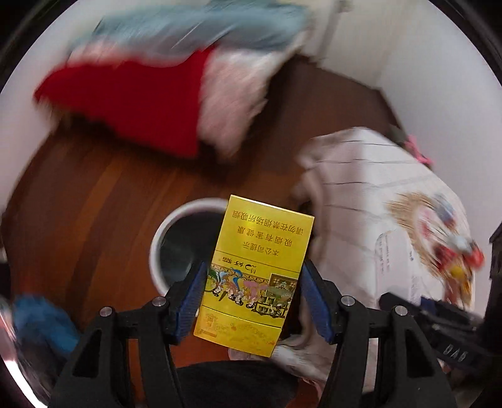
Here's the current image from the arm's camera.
Planning a pinch grasp on the yellow box located at (262, 244): how wide is it? Report lengths in inches. Leave out the unit. 2.1
I'd like to know the distance between the yellow box located at (262, 244) and the white round trash bin located at (185, 238). Report lengths in inches. Leave out the unit. 17.0
The white round trash bin located at (185, 238) is how far from the camera? Report lengths in inches. Leave out the unit. 19.7
Can you tell how far the yellow box located at (262, 244) is from the camera? Report lengths in inches. Leave out the unit. 4.5
